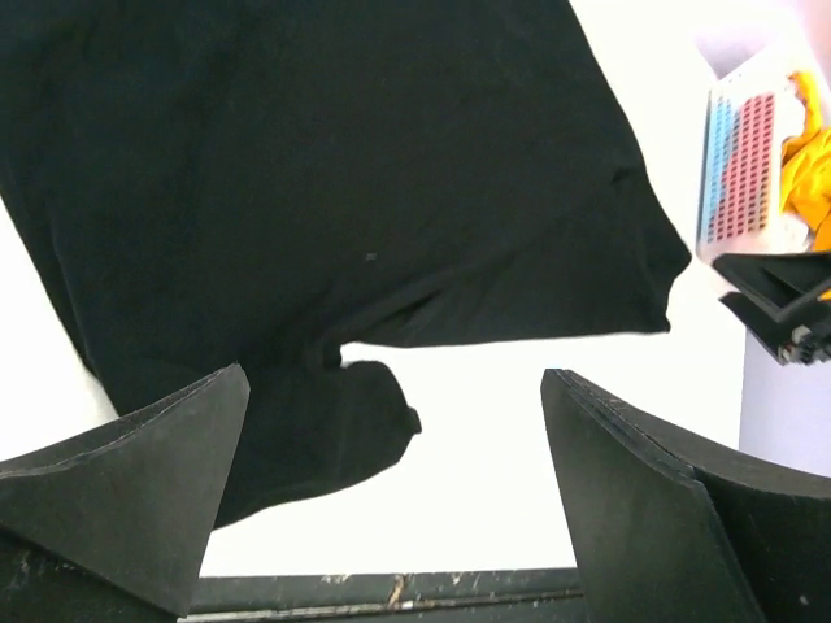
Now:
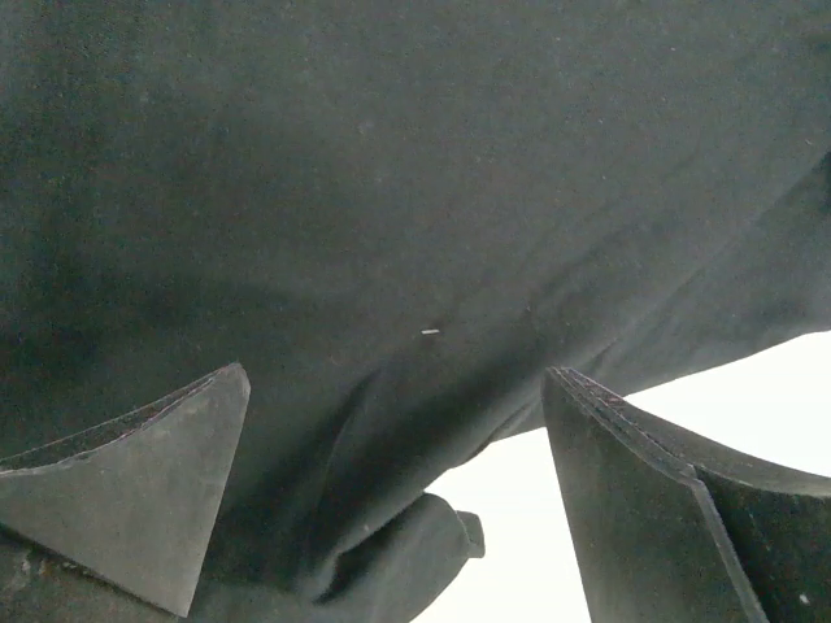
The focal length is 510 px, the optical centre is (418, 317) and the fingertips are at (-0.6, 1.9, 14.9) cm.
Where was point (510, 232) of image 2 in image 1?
[416, 201]
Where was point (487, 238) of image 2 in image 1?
[403, 200]
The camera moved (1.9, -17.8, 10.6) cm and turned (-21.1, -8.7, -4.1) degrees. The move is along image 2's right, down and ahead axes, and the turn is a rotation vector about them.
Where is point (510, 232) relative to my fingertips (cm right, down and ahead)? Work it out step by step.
In image 1: (416, 201)
Lens distortion: small
With the camera's turn undone = (416, 201) rotated by (21.1, 8.7, 4.1) degrees = (519, -26)
Shift in y = -26 − 232 = -258 px
Pixels from centre = -26 − 317 = -343 px
Depth = (focal length × move down − pixels from centre × move ahead) ÷ shift = (510 × (-17.8) − (-343) × 10.6) ÷ (-258) = (-9078 − (-3635.8)) ÷ (-258) = -5442.2 ÷ (-258) = 21.1 cm
Right of the camera = (x − centre x) × depth ÷ focal length = (510 − 418) × 21.1 ÷ 510 = 3.8 cm
Down from the camera = (y − centre y) × depth ÷ focal length = (232 − 317) × 21.1 ÷ 510 = -3.5 cm
From the fingertips = (right, down, depth) − fingertips = (3.8, -3.5, 21.1) − (-0.6, 1.9, 14.9) = (4.4, -5.4, 6.2) cm
Would the fingertips close on that exact spot? no
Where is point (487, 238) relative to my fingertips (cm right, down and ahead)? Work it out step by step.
In image 1: (403, 200)
Lens distortion: small
With the camera's turn undone = (403, 200) rotated by (21.1, 8.7, 4.1) degrees = (504, -28)
Shift in y = -28 − 238 = -266 px
Pixels from centre = -28 − 317 = -345 px
Depth = (focal length × move down − pixels from centre × move ahead) ÷ shift = (510 × (-17.8) − (-345) × 10.6) ÷ (-266) = (-9078 − (-3657)) ÷ (-266) = -5421 ÷ (-266) = 20.4 cm
Right of the camera = (x − centre x) × depth ÷ focal length = (487 − 418) × 20.4 ÷ 510 = 2.8 cm
Down from the camera = (y − centre y) × depth ÷ focal length = (238 − 317) × 20.4 ÷ 510 = -3.2 cm
From the fingertips = (right, down, depth) − fingertips = (2.8, -3.2, 20.4) − (-0.6, 1.9, 14.9) = (3.4, -5.1, 5.5) cm
Would the fingertips close on that exact spot? no
